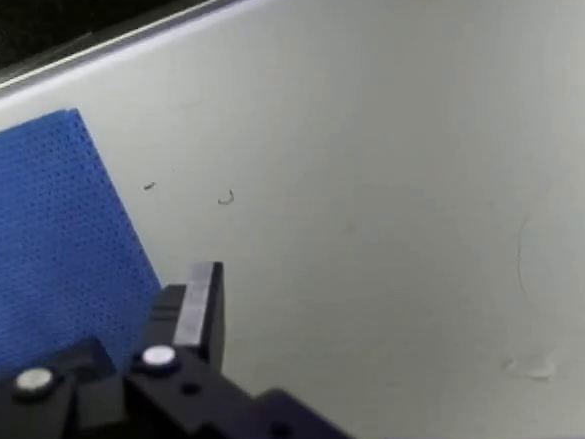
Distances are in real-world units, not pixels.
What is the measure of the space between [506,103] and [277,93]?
10.4 cm

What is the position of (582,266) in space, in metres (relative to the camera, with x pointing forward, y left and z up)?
(0.343, -0.143, -0.023)

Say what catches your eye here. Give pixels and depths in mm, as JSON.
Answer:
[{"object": "counter", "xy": [391, 145], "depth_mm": 316}]

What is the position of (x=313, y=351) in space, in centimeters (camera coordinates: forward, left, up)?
(35.3, -1.1, -6.7)

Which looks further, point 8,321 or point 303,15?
point 8,321

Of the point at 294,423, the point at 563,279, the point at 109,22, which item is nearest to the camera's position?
the point at 294,423

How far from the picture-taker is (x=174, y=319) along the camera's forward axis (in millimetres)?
132

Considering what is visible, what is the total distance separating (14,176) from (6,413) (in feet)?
0.759

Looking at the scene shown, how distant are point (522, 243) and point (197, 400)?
10.49 inches

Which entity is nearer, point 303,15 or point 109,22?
point 303,15

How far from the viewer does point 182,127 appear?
1.013 feet

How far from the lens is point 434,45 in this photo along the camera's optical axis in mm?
302

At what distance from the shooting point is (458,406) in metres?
0.370

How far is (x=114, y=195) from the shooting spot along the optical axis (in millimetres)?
317

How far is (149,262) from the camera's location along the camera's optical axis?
1.084 ft

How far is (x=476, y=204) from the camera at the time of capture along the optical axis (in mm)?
329

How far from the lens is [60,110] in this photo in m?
0.301

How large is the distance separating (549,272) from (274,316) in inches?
5.43
